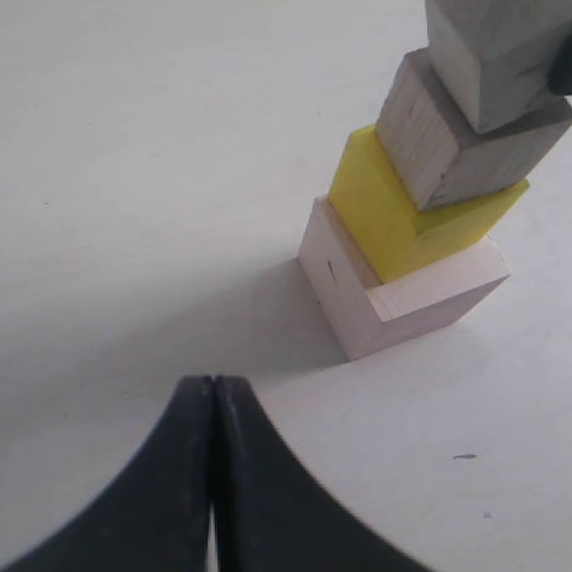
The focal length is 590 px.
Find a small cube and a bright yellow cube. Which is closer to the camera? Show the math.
Small cube: at (447, 163), depth ≈ 23.5 cm
Bright yellow cube: at (401, 240), depth ≈ 27.8 cm
Comparison: 23.5 < 27.8
Closer to the camera: small cube
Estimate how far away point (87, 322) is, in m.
0.39
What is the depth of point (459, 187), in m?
0.25
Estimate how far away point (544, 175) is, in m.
0.44
